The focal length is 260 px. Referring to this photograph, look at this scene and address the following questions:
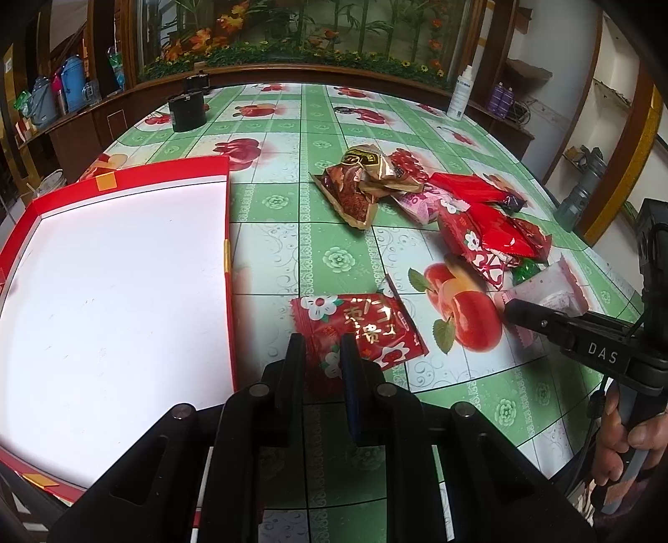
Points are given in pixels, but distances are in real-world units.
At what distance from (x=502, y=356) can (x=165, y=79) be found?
1.528m

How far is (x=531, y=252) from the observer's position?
17.4cm

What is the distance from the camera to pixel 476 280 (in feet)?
0.617

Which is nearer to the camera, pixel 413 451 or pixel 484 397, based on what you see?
pixel 413 451

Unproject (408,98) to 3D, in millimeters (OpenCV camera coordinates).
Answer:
(469, -940, 1089)

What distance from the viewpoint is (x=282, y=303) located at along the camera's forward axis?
157 millimetres

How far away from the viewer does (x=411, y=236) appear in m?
0.210

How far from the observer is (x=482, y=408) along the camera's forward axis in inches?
4.86

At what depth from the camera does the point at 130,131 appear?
29.7 centimetres

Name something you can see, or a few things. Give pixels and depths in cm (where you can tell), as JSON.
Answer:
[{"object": "small red flower-printed snack packet", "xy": [359, 330]}, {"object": "shallow red-rimmed white box", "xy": [228, 259], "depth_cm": 13.6}, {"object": "counter", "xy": [292, 234], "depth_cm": 19.5}]

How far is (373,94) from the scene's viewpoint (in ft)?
1.767

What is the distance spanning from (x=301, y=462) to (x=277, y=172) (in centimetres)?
24.8

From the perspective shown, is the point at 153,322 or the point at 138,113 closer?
the point at 153,322

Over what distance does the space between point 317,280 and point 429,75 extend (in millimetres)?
1519

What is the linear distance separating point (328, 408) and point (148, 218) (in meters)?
0.202

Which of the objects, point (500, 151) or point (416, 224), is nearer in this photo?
point (416, 224)

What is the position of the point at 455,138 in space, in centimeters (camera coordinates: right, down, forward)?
(27.3, -27.6, 42.0)

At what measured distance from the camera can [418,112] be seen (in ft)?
1.615
